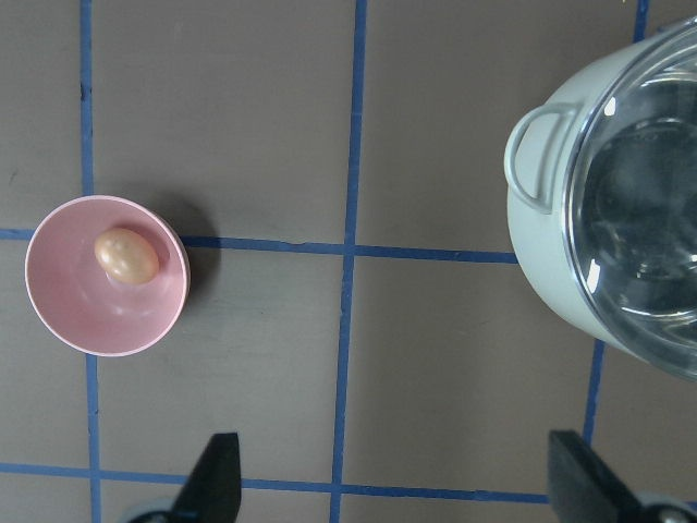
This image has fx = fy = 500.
* **range to the pink bowl near <105, 316> (cm):** 45.1
* **the pink bowl near <105, 316> physical width (cm):** 13.5
